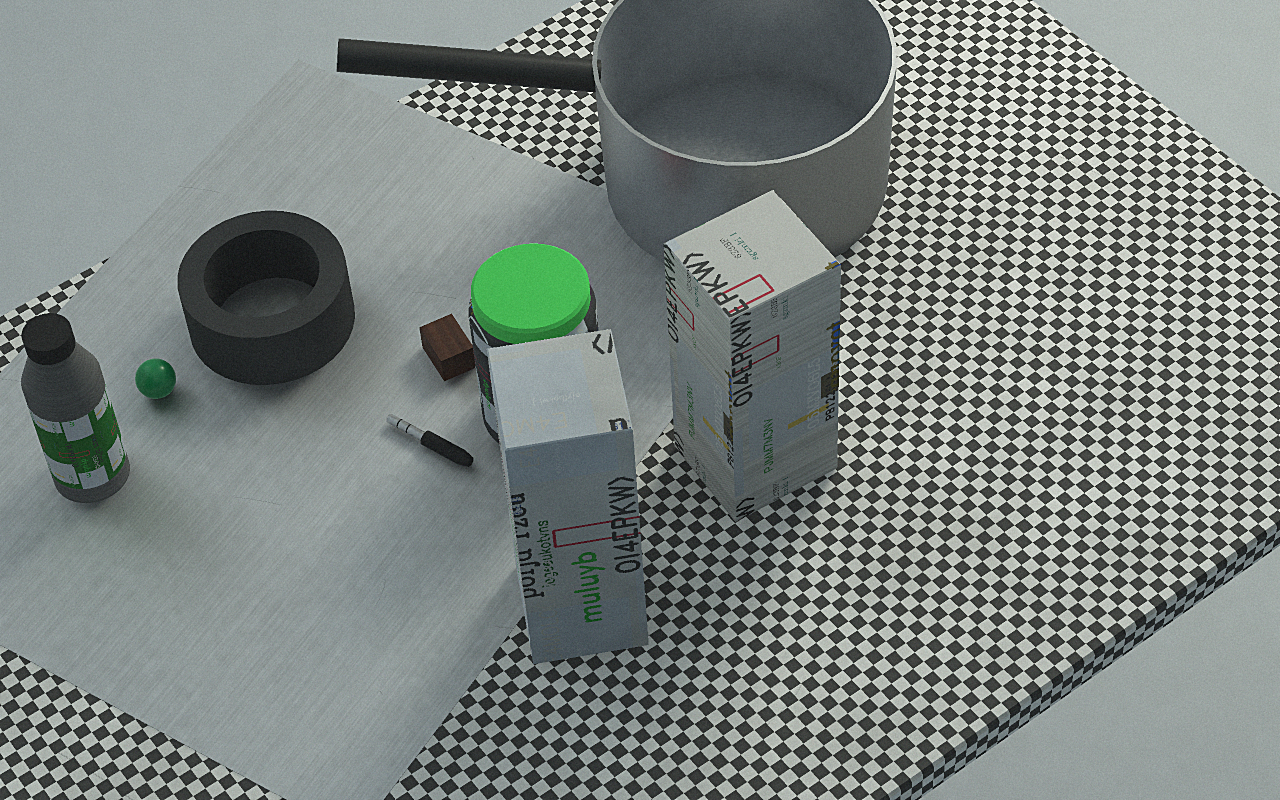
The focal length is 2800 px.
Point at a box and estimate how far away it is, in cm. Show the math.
Position in the image: (754, 353)
Opposite edges: (670, 360), (838, 351)
Span in the image = sqrt((838 - 670)**2 + (360 - 351)**2) = 168 px
True span ~ 10.5 cm
Depth = focal length * true span / span in the image = 2800 * 10.5 / 168 = 175.0 cm
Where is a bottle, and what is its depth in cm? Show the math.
Position in the image: (72, 412)
Opposite edges: (32, 420), (108, 395)
Span in the image = sqrt((108 - 32)**2 + (420 - 395)**2) = 80 px
True span ~ 4.8 cm
Depth = focal length * true span / span in the image = 2800 * 4.8 / 80 = 168.0 cm
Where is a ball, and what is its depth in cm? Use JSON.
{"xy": [155, 378], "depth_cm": 180.6}
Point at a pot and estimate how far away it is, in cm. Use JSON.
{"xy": [712, 107], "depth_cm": 196.3}
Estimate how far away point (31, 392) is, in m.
1.700
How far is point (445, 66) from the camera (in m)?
1.824
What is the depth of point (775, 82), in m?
1.976
